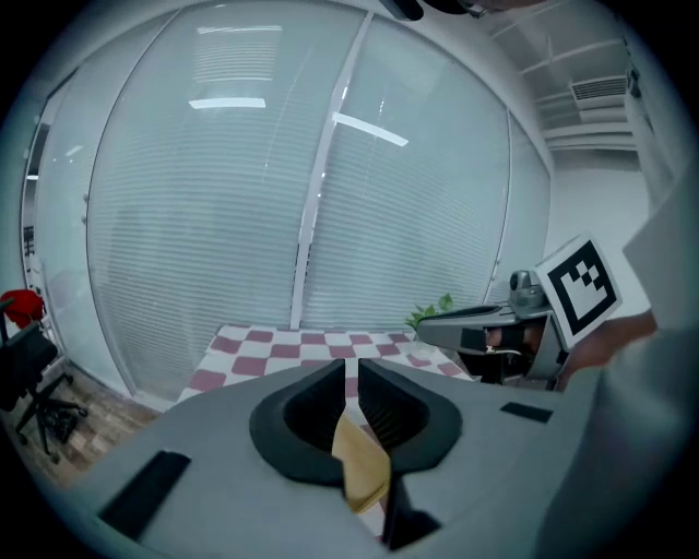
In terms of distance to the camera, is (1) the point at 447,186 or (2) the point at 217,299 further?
(1) the point at 447,186

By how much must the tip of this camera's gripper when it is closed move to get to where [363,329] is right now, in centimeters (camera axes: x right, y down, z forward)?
(4.5, 15.7, 56.2)

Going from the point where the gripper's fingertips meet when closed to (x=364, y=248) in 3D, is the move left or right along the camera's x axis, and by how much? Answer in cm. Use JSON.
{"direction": "right", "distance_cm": 4.2}

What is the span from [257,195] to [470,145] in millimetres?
996

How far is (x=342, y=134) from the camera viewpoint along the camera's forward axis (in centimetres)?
46.1

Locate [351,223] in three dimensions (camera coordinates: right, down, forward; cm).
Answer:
(0.2, -19.6, 55.8)

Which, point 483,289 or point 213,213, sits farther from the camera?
point 483,289

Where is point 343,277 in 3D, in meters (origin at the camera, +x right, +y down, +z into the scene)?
(-0.026, -0.004, 0.605)

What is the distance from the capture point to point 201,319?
0.476 m

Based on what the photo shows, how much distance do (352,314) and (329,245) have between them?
291mm

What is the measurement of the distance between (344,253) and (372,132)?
469mm

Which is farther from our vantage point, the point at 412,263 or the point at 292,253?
the point at 412,263

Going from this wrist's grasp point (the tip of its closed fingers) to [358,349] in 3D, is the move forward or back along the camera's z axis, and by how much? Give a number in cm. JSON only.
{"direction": "forward", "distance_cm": 41.7}

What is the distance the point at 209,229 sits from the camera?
1.386 feet

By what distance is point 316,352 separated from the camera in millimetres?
473

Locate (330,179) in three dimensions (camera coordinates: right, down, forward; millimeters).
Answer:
(-67, -332, 498)

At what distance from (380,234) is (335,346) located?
0.431 meters

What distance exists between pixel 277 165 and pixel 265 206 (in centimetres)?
14.0

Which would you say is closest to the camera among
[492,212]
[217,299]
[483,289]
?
[217,299]

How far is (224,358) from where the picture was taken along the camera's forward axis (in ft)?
1.130

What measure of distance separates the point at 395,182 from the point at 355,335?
1.980 feet

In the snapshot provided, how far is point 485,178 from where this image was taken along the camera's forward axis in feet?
2.147

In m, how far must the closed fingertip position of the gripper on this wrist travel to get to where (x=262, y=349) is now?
0.437

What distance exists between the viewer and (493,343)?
113 millimetres

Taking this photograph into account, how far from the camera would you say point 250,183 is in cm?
42.8

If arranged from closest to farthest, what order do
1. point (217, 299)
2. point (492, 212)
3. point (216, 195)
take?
point (216, 195), point (217, 299), point (492, 212)

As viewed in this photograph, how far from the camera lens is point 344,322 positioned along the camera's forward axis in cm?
65.3
